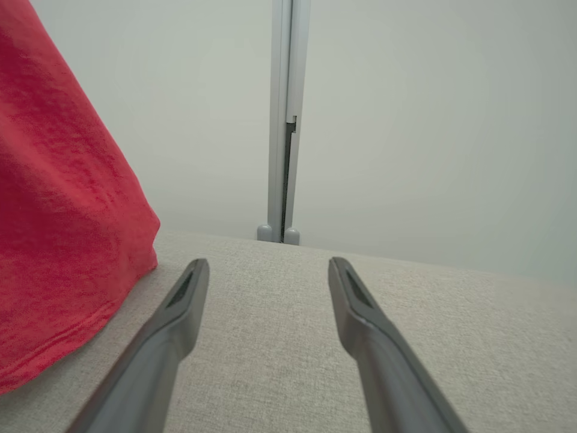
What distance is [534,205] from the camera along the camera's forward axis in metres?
0.668

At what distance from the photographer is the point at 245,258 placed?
14.52 inches

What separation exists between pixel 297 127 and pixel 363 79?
0.529 feet

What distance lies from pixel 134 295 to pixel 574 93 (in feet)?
2.663

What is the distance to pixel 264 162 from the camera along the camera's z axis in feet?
2.359

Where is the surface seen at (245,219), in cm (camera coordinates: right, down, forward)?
(-11.5, 0.9, 78.4)

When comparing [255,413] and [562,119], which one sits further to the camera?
[562,119]

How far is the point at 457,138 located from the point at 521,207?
21.3 cm

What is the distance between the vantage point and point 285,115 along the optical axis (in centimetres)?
68.0

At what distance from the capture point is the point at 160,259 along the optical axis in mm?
346

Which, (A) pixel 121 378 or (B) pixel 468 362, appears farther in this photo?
(B) pixel 468 362

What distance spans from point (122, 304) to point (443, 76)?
2.196 ft

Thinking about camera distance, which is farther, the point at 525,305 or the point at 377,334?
the point at 525,305

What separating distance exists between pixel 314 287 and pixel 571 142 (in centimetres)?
64.3

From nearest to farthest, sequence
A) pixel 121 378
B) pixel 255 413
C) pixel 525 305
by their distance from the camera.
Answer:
1. pixel 121 378
2. pixel 255 413
3. pixel 525 305

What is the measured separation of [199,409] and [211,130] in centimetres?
63.6

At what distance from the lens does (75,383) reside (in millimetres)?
183

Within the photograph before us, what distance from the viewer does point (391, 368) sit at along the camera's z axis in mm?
65

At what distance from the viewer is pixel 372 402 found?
0.218 feet

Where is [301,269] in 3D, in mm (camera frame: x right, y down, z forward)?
(15, 65, 359)

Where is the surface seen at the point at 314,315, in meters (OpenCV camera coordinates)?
(0.025, 0.093, 0.276)

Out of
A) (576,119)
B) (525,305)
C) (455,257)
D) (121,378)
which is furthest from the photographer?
(455,257)

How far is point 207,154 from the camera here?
0.731m
